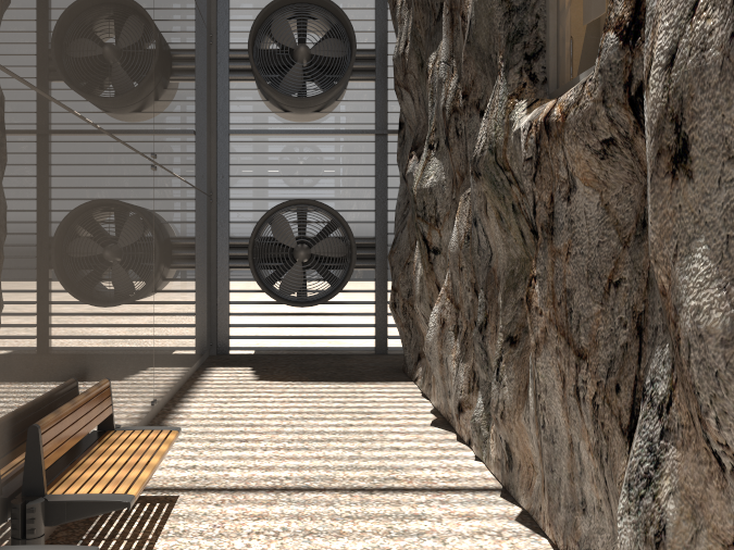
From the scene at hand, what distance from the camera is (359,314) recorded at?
15564mm

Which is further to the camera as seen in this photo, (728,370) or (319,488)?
(319,488)

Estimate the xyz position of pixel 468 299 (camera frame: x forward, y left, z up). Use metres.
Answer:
(8.51, -0.88, -0.21)

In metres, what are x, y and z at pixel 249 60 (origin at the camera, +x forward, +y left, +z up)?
(14.07, 1.73, 3.17)

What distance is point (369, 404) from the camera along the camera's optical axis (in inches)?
412

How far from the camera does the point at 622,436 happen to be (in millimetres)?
4334

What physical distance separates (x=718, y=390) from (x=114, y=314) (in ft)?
16.9

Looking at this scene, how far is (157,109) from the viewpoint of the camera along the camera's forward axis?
9.45m

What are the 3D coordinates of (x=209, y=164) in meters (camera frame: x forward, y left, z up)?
(14.93, 2.47, 1.73)

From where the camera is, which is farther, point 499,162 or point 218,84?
point 218,84

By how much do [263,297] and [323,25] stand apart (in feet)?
14.5

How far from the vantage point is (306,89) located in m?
15.2

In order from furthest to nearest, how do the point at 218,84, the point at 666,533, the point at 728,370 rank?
the point at 218,84
the point at 666,533
the point at 728,370

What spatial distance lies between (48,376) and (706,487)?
140 inches

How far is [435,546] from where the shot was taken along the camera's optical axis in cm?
547

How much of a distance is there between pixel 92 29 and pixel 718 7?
4534mm

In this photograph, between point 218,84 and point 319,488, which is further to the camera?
point 218,84

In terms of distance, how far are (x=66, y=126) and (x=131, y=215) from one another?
2.28m

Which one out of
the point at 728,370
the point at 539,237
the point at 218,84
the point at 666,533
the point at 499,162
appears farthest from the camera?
the point at 218,84

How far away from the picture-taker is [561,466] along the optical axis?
530 centimetres

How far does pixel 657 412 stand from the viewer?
3.82m

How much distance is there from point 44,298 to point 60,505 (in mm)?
1200

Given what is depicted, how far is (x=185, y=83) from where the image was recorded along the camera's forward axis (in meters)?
11.8
